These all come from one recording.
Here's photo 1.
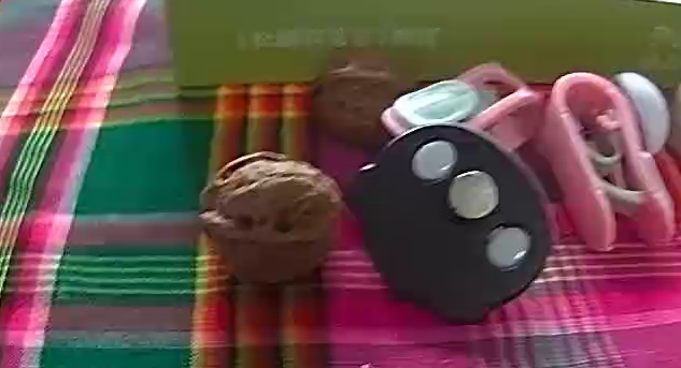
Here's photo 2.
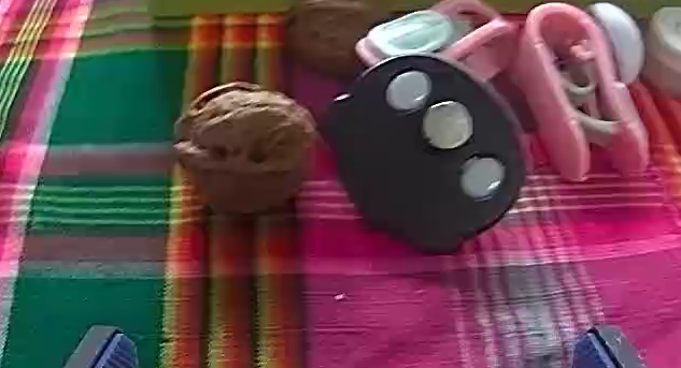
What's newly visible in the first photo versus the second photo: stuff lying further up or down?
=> up
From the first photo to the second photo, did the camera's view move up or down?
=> down
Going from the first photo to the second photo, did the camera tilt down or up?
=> down
